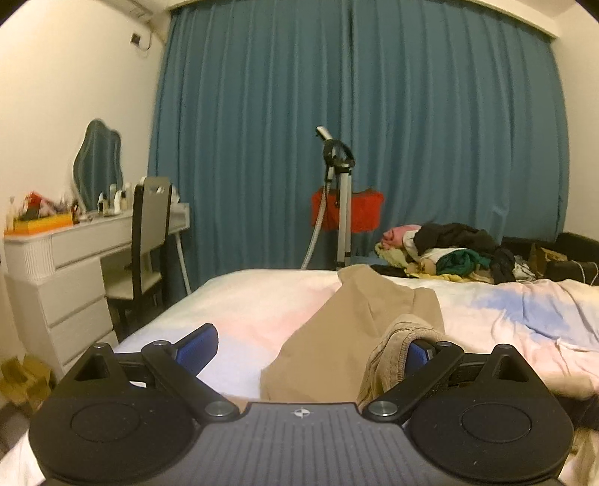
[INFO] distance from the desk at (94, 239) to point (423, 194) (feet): 5.9
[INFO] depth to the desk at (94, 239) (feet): 3.0
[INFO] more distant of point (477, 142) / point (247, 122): point (247, 122)
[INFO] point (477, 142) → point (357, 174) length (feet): 2.9
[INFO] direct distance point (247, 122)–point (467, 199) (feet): 5.2
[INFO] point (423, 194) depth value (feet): 5.3
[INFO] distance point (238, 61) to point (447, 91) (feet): 4.9
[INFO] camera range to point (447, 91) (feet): 4.7
